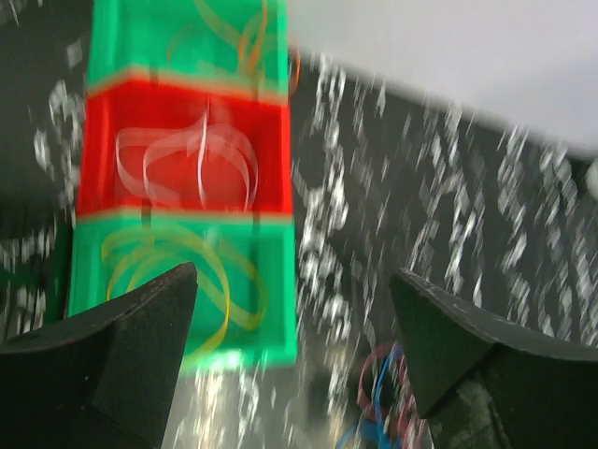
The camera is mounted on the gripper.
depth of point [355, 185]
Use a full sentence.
Point [355, 185] sits 46.6 cm from the camera.

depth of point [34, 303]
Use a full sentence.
Point [34, 303] sits 30.8 cm from the camera.

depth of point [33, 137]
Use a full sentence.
Point [33, 137] sits 33.3 cm from the camera.

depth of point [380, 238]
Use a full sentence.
Point [380, 238] sits 46.5 cm from the camera.

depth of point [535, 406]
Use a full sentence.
Point [535, 406] sits 6.7 cm from the camera.

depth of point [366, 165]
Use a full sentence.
Point [366, 165] sits 48.1 cm from the camera.

